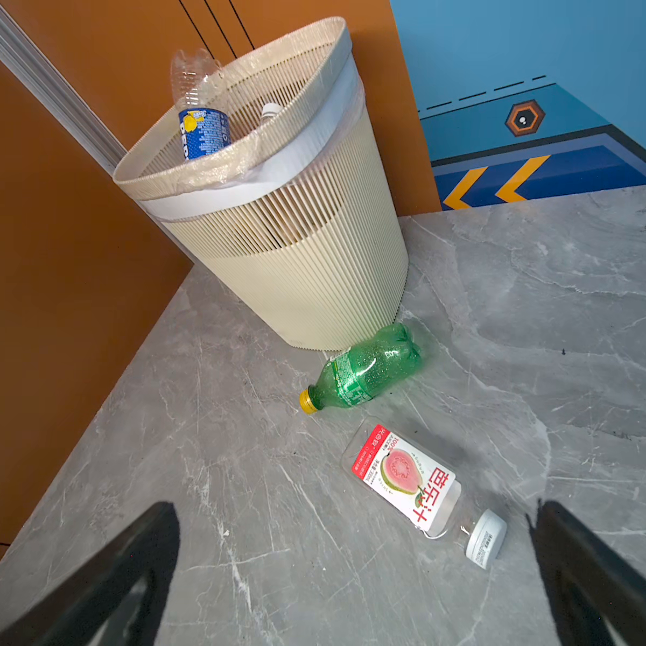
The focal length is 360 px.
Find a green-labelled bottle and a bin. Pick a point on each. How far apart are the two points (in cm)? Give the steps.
Green-labelled bottle: at (379, 362), depth ≈ 41.0 cm
Bin: at (278, 209), depth ≈ 32.1 cm
Offset across the image ≈ 16.7 cm
Depth offset = 41.0 - 32.1 = 8.9 cm
Total distance = √(offset across the image² + depth offset²) = √(16.7² + 8.9²) = 18.9 cm
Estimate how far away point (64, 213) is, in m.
0.680
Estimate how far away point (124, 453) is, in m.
0.578
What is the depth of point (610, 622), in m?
0.067
